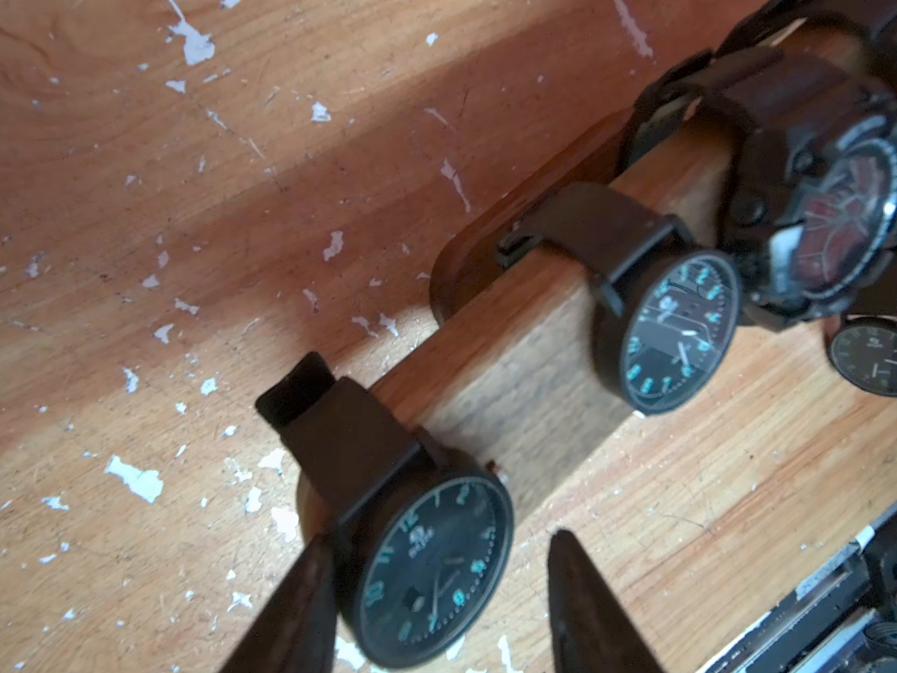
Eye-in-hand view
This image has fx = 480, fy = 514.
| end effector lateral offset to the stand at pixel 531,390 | Right: 0.021 m |
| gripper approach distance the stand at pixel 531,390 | 0.024 m |
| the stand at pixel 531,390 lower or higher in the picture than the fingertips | Higher |
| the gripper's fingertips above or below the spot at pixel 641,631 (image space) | Above |
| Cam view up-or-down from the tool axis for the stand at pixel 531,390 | Up |
